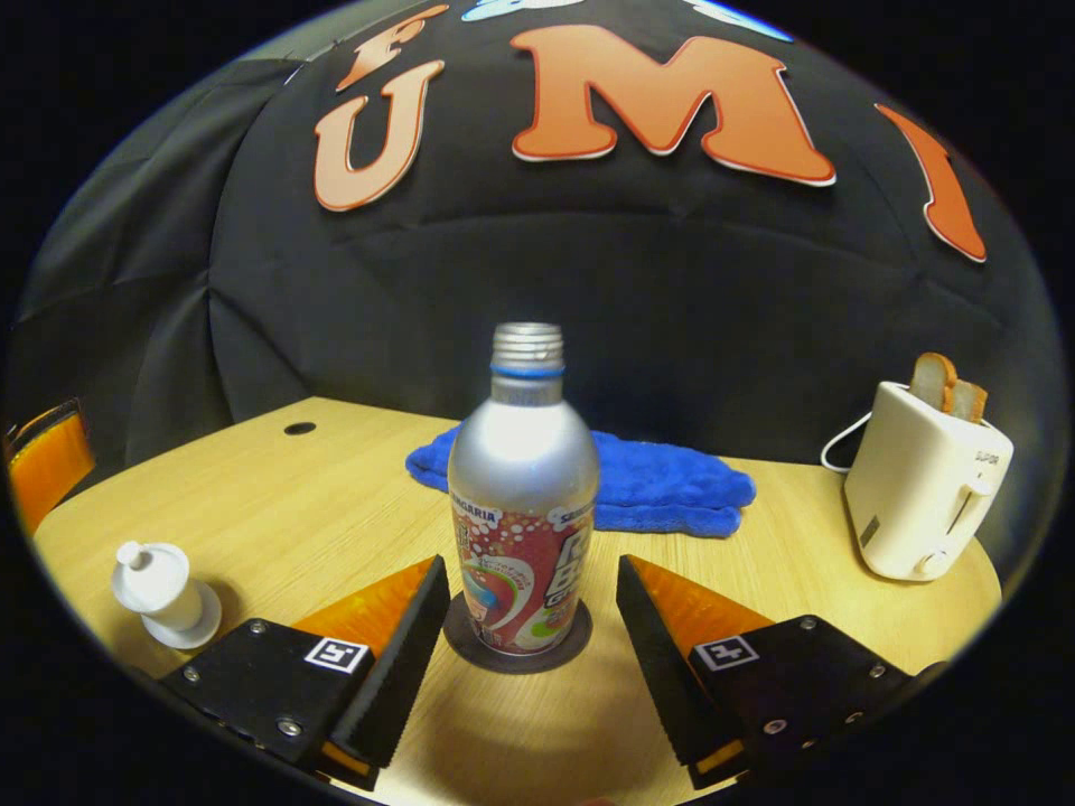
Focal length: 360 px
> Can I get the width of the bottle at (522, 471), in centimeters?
Best guess: 5.1 cm.
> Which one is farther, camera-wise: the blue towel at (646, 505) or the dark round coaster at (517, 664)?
It's the blue towel.
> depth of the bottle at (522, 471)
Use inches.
Somewhere near 4.3 in.
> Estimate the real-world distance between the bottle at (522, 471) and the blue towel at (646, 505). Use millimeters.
The distance is about 231 mm.
